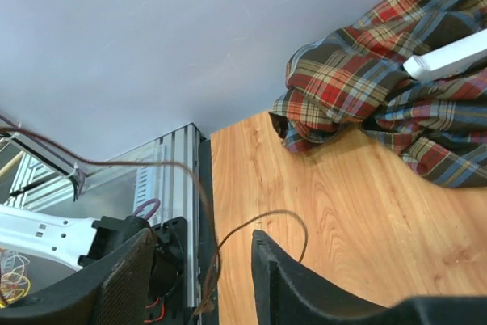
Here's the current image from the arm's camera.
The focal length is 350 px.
What is the depth value of the plaid cloth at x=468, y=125 (cm)?

Its depth is about 37.0 cm.

Left of the end effector or right of it, where's the plaid cloth?

Pretty sure it's right.

